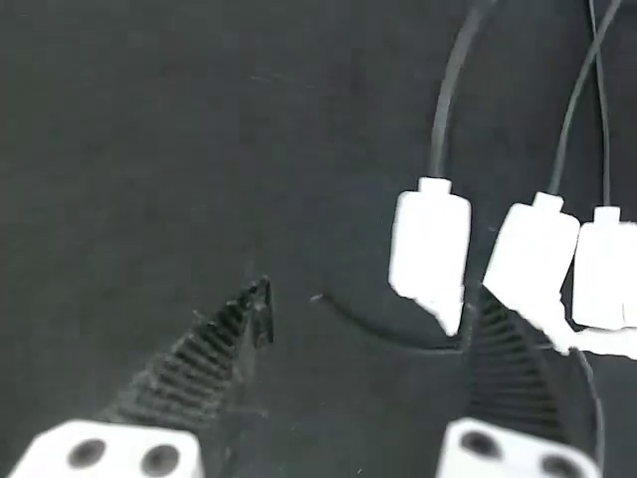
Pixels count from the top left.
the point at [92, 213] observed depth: 23 centimetres
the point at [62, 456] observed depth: 7 centimetres
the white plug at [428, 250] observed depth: 21 centimetres
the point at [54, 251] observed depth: 23 centimetres
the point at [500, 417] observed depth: 8 centimetres
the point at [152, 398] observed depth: 9 centimetres
